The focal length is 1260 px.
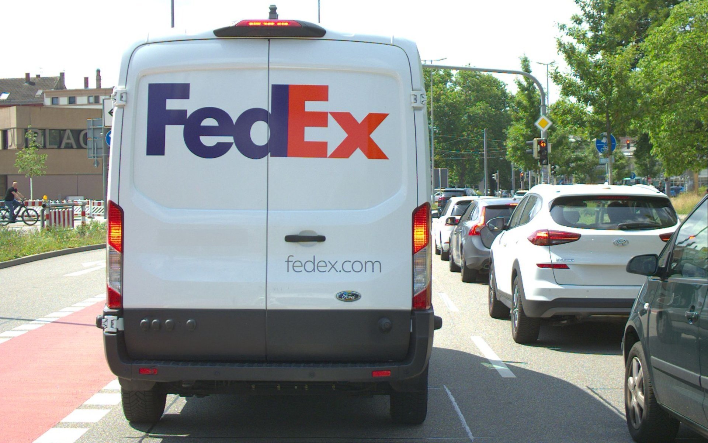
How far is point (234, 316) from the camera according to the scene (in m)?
7.27

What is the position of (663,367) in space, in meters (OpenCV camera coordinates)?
(1.76, 0.84, 7.12)

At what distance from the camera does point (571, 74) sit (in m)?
26.8

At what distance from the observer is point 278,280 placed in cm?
724

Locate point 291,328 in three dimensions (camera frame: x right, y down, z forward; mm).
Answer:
(-345, 633, 7213)

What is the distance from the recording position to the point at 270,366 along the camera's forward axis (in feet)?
24.2

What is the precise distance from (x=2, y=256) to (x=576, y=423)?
59.0ft

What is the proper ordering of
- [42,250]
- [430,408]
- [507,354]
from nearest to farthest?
[430,408] < [507,354] < [42,250]

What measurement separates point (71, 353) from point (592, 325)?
5223 millimetres

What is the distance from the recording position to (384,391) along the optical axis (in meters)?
8.20

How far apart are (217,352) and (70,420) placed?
185 cm

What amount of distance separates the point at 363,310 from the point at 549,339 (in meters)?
6.18

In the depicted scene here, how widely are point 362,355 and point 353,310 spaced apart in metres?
0.27

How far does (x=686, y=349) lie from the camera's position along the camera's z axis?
22.1 ft

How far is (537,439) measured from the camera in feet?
26.2

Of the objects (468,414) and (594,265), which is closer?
(468,414)

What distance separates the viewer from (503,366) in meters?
11.3

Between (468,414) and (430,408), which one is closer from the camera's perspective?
(430,408)

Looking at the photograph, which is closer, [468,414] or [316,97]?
[316,97]

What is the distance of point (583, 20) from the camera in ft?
87.9

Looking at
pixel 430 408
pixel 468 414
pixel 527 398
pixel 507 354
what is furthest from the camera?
pixel 507 354

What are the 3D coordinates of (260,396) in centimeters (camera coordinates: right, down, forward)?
(-60, 117, 831)

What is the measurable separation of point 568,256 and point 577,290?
345 millimetres
